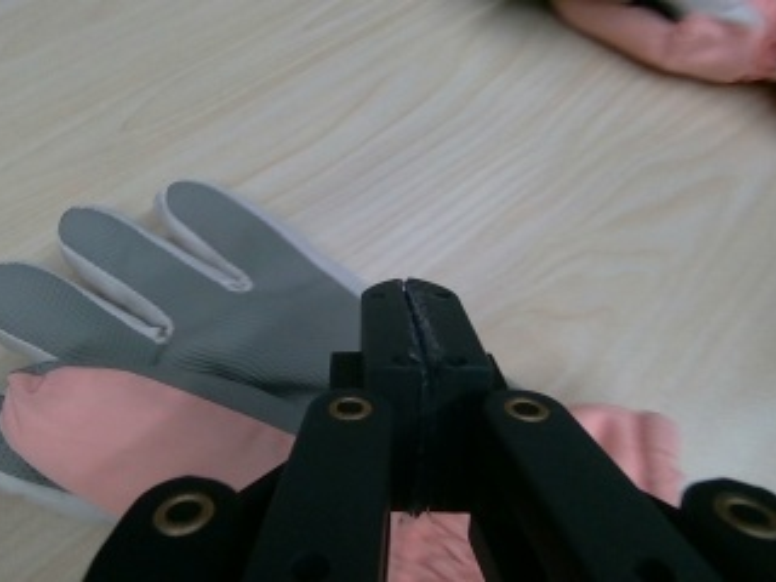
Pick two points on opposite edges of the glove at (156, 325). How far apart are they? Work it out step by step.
Real span ~ 10.9 cm
Edge pixels: (62, 508), (225, 194)
Apparent span = sqrt((225 - 62)**2 + (508 - 194)**2) = 354 px
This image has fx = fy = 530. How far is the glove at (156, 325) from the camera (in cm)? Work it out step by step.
Distance = focal length * real span / apparent span = 530 * 10.9 / 354 = 16.3 cm
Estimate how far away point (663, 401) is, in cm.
19.0
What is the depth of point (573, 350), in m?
0.196
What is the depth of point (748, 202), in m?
0.230
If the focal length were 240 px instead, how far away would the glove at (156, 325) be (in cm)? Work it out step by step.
Distance = focal length * real span / apparent span = 240 * 10.9 / 354 = 7.4 cm
